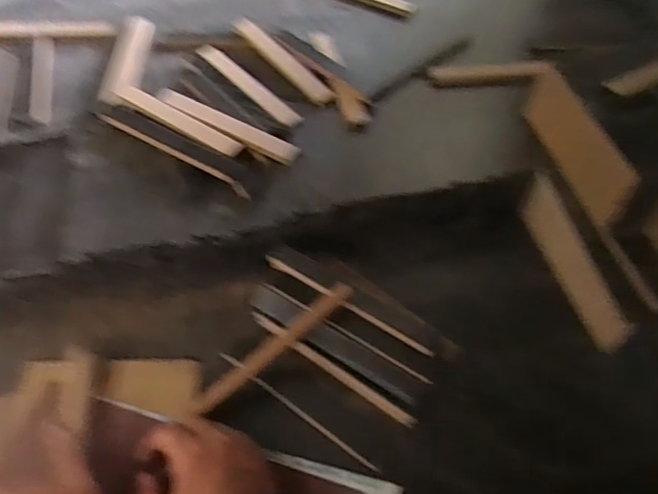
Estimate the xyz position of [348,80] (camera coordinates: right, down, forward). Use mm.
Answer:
(23, -193, 615)

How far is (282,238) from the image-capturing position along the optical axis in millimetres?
521

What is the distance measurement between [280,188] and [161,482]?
281 millimetres

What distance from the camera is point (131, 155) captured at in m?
0.566

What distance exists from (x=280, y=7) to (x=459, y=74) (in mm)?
283

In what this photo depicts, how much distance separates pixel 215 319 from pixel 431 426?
232 mm

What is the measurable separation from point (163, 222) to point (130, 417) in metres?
0.181

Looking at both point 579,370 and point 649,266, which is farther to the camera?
point 579,370

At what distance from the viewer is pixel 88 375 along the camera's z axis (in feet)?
1.591

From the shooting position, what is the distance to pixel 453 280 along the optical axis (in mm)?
567

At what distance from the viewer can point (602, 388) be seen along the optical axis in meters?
0.508

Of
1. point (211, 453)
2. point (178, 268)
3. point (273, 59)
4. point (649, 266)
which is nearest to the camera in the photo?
point (211, 453)

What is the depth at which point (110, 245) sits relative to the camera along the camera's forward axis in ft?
1.673

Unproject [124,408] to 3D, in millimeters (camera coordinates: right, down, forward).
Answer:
(-181, 143, 468)

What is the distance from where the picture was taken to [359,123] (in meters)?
0.587

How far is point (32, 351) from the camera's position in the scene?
1.712 feet

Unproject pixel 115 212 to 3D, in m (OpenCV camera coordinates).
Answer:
(-0.213, -0.035, 0.529)

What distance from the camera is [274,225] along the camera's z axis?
0.514 metres

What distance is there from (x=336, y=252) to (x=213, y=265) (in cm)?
12.4

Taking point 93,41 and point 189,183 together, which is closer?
point 189,183

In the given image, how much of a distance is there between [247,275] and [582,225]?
324mm

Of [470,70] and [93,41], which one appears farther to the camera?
[93,41]

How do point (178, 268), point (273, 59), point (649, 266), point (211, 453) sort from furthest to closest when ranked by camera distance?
point (273, 59) > point (178, 268) > point (649, 266) > point (211, 453)
